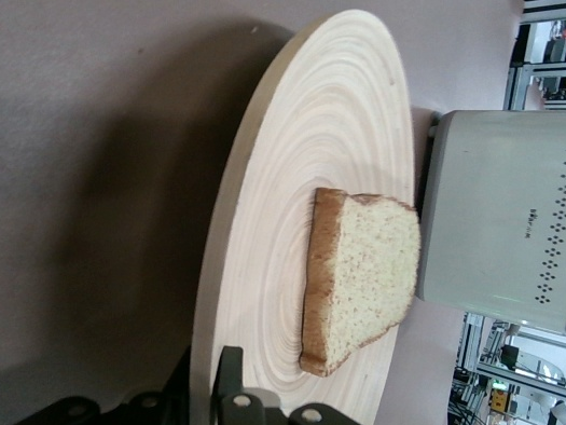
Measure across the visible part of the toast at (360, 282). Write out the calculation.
Real size ≈ 10.7 cm
Edge pixels: (353, 353), (369, 194)
Apparent size = √((369 - 353)² + (353 - 194)²) = 160 px
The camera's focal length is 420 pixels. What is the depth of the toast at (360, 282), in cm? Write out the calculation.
Distance from the camera = focal length × real size / apparent size = 420 × 10.7 / 160 = 28.1 cm
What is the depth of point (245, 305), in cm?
19.5
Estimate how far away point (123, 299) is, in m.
0.168
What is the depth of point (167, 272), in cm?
18.6
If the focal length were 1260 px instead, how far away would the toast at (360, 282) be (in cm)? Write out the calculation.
Distance from the camera = focal length × real size / apparent size = 1260 × 10.7 / 160 = 84.3 cm
